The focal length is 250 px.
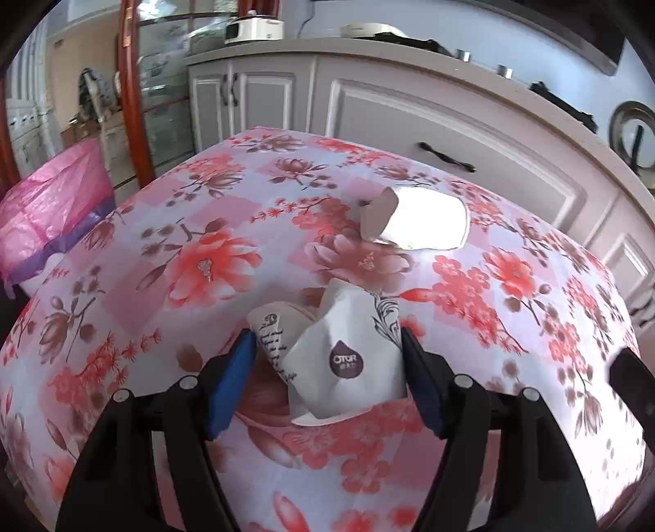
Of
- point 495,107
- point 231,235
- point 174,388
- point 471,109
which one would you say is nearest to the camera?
point 174,388

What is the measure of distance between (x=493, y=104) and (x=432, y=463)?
0.52m

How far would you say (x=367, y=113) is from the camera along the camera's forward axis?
490mm

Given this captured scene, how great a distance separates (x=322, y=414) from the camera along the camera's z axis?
77 mm

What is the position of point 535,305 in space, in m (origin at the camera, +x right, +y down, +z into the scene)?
(0.200, 0.035, 0.178)

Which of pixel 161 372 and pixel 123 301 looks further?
pixel 123 301

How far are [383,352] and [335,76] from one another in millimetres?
614

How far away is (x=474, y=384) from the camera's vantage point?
69 mm

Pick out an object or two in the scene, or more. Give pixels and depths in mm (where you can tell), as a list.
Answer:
- pink bag (49,205)
- flowery cloth (197,262): 175 mm
- flat white packet (418,223): 180 mm
- crushed paper cup (344,360): 84 mm

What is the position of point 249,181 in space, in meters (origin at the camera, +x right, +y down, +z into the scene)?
(-0.086, -0.098, 0.261)

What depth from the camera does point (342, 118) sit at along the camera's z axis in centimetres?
53.4

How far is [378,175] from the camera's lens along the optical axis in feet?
0.99

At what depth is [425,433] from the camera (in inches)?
4.29

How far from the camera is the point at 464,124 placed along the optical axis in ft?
1.24

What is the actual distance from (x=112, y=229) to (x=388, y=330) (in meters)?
0.28

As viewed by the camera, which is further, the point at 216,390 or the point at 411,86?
the point at 411,86

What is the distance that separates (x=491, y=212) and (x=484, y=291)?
16.8 cm

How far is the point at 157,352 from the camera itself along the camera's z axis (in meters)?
0.12
